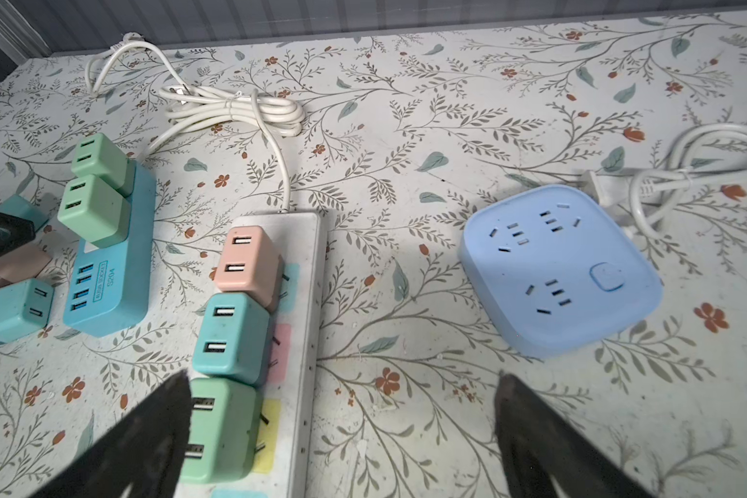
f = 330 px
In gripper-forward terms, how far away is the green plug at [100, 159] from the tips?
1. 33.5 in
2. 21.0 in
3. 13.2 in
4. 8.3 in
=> 4
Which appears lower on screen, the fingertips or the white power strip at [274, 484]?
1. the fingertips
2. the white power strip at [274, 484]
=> 2
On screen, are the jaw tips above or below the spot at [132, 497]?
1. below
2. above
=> 2
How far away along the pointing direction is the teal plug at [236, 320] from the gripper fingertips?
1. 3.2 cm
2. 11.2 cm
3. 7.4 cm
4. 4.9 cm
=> 3
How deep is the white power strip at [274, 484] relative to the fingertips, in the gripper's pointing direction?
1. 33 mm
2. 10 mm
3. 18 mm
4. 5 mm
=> 1
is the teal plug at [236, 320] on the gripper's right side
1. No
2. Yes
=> 1
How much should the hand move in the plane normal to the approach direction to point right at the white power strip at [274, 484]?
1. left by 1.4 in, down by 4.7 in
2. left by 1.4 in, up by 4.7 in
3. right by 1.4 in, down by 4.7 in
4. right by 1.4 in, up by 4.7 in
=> 1
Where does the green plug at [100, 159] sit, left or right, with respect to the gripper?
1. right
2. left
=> 2
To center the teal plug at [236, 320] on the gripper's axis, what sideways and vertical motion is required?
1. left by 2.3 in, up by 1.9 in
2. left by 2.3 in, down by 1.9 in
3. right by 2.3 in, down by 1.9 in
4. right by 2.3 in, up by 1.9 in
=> 2
